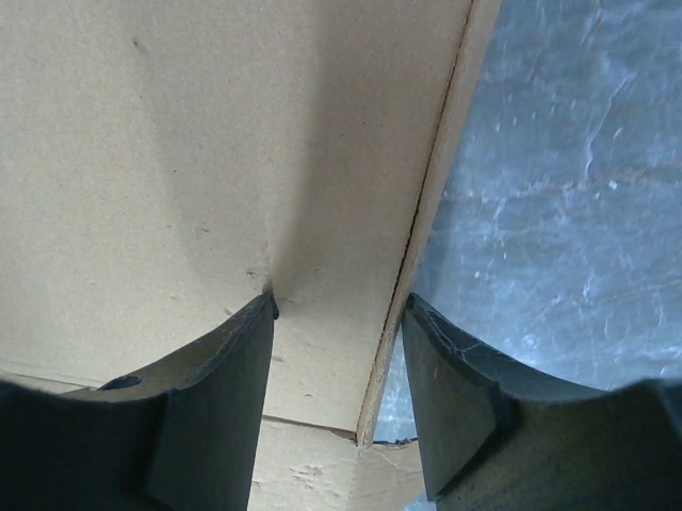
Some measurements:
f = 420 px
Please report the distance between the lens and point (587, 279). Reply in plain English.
Seen from the camera, point (587, 279) lies at a depth of 19.4 cm.

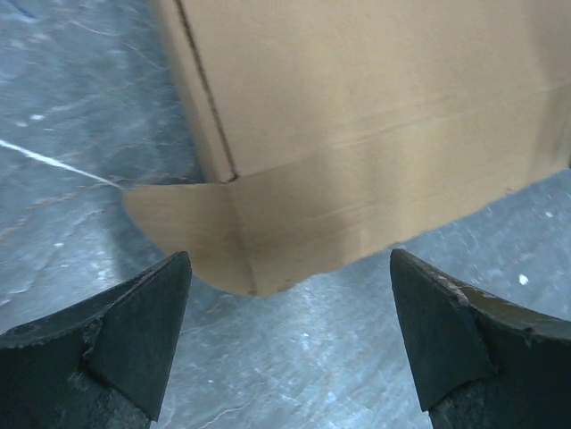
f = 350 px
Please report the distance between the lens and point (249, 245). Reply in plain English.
Seen from the camera, point (249, 245) lies at a depth of 13.7 cm.

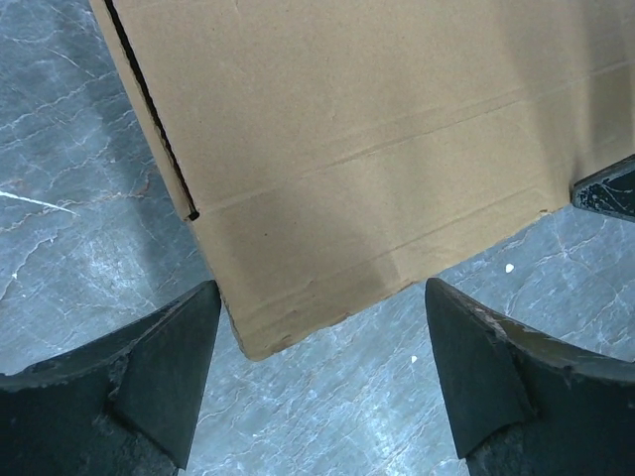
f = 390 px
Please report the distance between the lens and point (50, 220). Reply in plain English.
Seen from the camera, point (50, 220) lies at a depth of 17.9 cm.

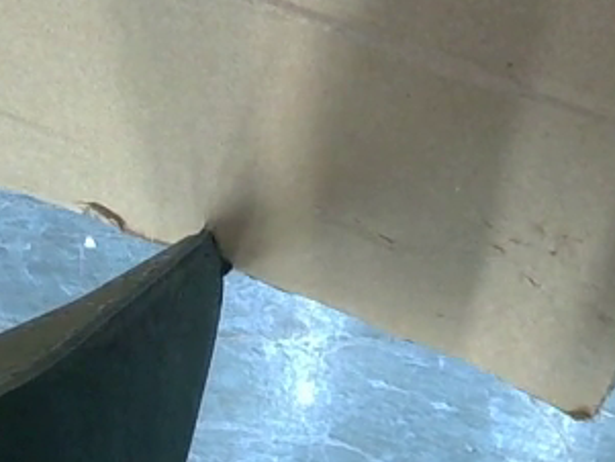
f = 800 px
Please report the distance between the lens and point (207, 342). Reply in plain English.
Seen from the camera, point (207, 342) lies at a depth of 14.9 cm.

